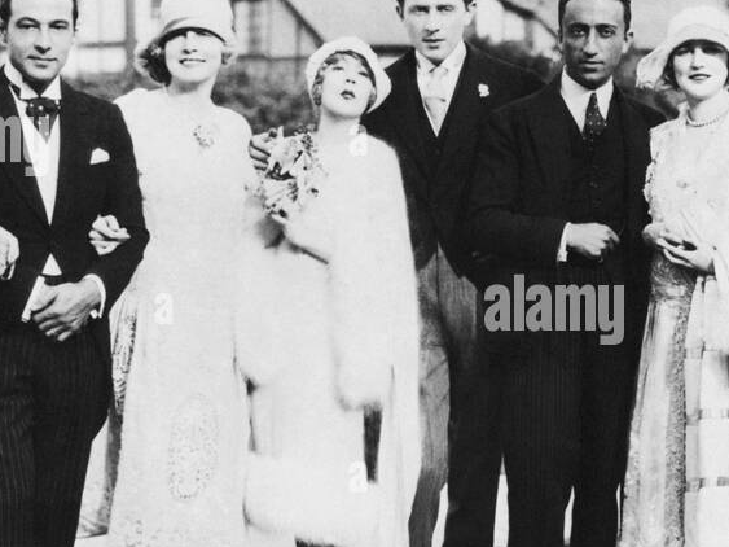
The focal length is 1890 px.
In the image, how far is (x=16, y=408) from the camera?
18.7 feet

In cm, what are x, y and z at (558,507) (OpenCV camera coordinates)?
(61, 74, 595)

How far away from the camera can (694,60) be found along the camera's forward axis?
575cm

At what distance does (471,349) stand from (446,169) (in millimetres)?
596

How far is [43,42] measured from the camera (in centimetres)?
577

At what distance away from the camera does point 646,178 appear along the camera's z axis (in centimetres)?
595

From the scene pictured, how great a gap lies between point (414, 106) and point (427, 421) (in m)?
1.04

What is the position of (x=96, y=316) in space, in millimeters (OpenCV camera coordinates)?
(-807, 133, 5829)

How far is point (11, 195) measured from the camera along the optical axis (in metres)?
5.75

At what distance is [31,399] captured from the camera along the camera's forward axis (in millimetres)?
5748

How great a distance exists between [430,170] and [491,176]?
287 millimetres

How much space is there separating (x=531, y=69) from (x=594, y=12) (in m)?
1.29

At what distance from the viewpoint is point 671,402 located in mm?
5889

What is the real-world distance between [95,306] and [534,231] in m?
1.36

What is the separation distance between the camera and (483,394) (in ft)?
20.3

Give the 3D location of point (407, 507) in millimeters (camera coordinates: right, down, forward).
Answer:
(138, 764, 6170)

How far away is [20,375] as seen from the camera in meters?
5.71

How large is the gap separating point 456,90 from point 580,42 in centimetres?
52
